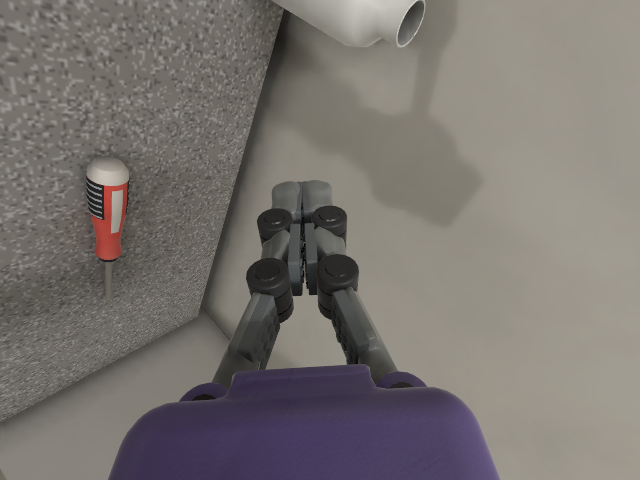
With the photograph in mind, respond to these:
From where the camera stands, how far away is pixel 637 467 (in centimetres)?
24.5

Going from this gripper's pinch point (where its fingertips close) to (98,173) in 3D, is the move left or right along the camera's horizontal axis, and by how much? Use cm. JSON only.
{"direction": "left", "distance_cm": 15.9}

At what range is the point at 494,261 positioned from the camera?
26.3cm

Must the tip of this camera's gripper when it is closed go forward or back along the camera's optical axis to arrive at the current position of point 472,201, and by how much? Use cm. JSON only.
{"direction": "forward", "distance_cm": 13.0}

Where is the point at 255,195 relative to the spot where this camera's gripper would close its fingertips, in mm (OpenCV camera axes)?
(-77, -48, 284)

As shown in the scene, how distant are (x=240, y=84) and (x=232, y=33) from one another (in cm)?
4.6

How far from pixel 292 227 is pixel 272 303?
0.103 ft

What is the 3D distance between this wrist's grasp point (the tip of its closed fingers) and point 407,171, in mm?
184

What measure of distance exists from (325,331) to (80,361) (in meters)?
0.315

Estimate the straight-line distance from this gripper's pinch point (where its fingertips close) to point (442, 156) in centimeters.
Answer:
18.2

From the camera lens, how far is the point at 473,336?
0.962ft

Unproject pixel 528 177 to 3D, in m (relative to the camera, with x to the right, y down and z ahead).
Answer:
(0.153, -0.046, 0.232)

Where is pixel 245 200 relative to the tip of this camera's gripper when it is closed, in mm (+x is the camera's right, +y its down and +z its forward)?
(-94, -43, 299)

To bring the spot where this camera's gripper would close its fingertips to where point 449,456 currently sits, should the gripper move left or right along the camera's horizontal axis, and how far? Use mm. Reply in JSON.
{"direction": "right", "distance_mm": 27}

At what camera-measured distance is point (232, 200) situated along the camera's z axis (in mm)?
445

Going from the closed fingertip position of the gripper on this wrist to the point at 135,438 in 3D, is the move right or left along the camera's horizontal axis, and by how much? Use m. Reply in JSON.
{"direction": "left", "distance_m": 0.023}

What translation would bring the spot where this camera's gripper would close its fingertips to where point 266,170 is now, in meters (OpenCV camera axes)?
(-0.059, -0.075, 0.259)

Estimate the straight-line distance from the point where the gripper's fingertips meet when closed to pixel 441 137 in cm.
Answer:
18.3

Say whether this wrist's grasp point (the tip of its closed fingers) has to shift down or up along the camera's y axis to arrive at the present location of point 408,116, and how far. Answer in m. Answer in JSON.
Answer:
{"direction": "up", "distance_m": 0.095}

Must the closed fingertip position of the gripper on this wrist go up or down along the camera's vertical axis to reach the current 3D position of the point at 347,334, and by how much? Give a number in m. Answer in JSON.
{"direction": "down", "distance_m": 0.035}
